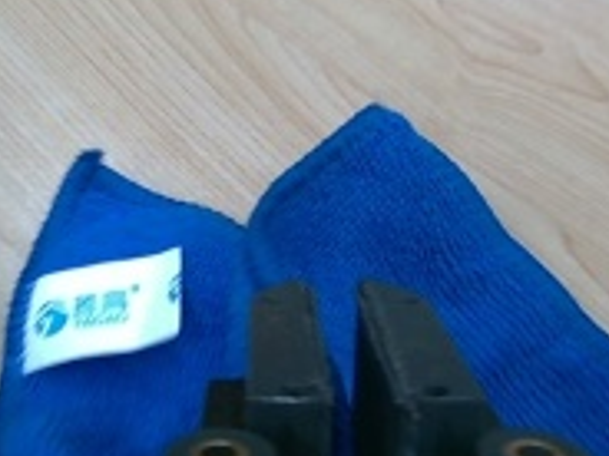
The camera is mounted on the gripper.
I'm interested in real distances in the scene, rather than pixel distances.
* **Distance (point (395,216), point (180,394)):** 7.4 cm
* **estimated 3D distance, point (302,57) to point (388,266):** 7.8 cm
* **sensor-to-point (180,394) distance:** 13.7 cm
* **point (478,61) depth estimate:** 22.4 cm
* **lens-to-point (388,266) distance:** 17.7 cm
